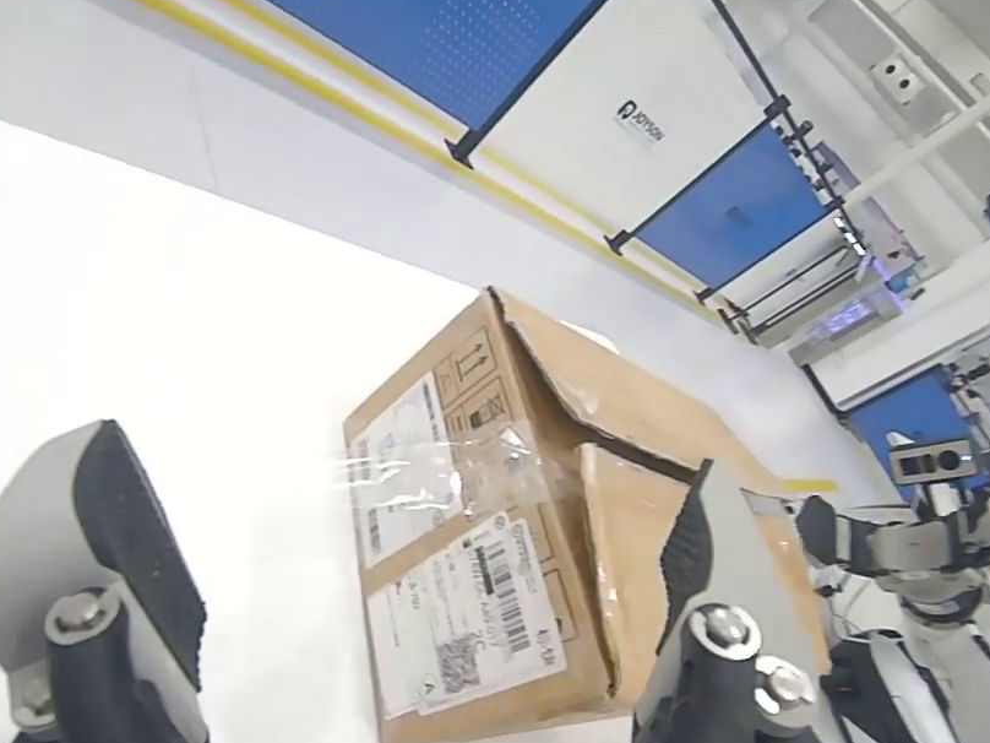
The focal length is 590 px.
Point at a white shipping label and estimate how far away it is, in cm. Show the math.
Location: (468, 624)
Edges: (437, 553), (479, 698)
Span in pixels = √((479 - 437)² + (698 - 553)²) = 151 px
Real span ≈ 7.9 cm
Depth = focal length · real span / span in pixels = 590 · 7.9 / 151 = 30.9 cm
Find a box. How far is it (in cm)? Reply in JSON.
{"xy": [523, 471], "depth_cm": 30.2}
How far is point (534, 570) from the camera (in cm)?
28.2
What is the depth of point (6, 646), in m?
0.08
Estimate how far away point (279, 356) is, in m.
0.45
